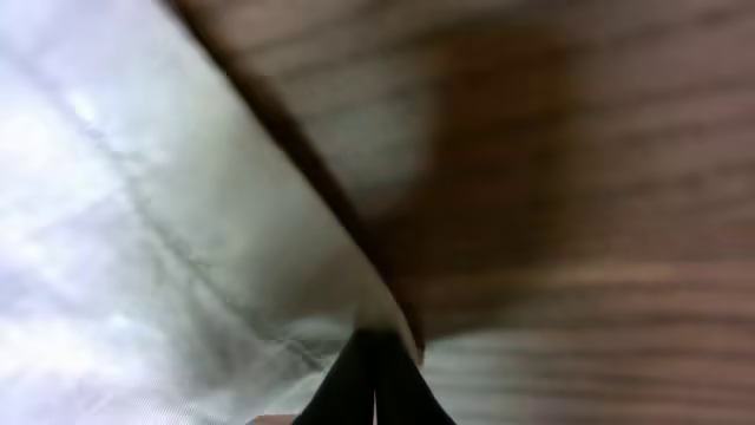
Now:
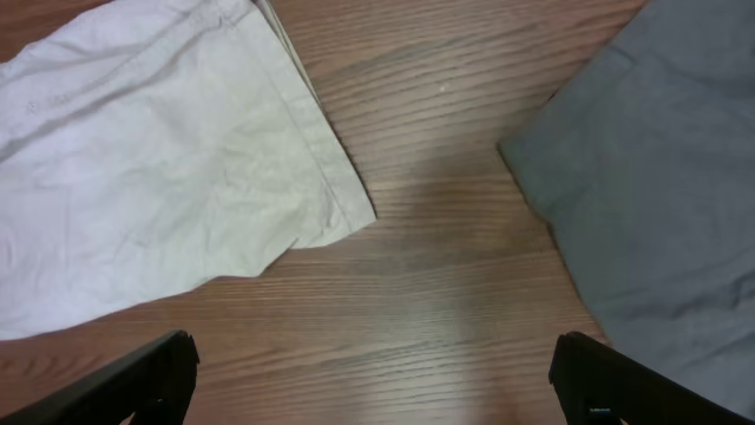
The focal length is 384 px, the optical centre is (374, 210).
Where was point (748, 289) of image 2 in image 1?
out of view
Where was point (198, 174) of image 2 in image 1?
out of view
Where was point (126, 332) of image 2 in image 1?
out of view
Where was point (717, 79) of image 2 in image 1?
out of view
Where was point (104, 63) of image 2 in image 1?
out of view
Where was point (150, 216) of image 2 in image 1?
out of view
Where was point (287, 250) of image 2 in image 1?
out of view
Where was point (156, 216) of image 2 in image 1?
out of view
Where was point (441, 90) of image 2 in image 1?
out of view
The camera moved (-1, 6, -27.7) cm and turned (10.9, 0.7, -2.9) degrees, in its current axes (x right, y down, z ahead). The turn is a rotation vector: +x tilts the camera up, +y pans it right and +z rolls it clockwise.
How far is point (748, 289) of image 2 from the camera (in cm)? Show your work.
Same point in image 1: out of view, so can't triangulate
Depth ≈ 30.6 cm
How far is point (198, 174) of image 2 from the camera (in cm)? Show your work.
Same point in image 1: out of view, so can't triangulate
Depth ≈ 39.0 cm
